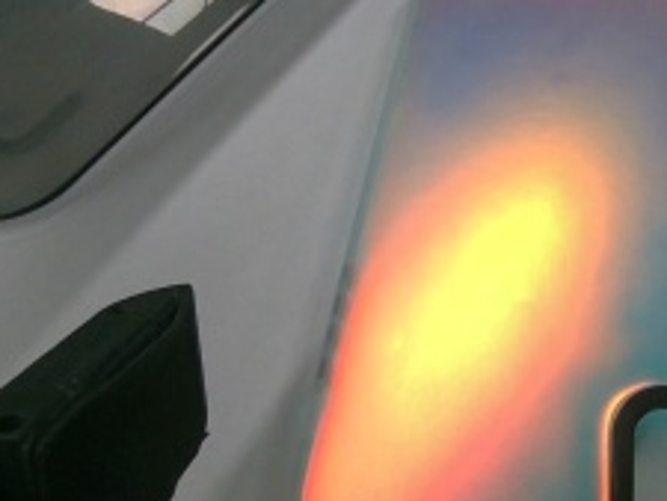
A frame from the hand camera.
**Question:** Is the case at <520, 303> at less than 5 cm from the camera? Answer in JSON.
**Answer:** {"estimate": false}

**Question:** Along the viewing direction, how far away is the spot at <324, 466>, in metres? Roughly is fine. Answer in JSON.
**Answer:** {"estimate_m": 0.11}

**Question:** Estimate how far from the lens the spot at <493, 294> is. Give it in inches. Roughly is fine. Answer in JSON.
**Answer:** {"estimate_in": 5}

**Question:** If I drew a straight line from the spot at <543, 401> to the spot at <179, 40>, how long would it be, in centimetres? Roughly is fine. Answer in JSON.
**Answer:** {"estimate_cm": 13}

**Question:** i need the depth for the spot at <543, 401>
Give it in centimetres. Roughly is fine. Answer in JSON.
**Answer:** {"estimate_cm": 11}

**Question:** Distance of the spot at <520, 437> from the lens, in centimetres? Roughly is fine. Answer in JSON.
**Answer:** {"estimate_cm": 11}

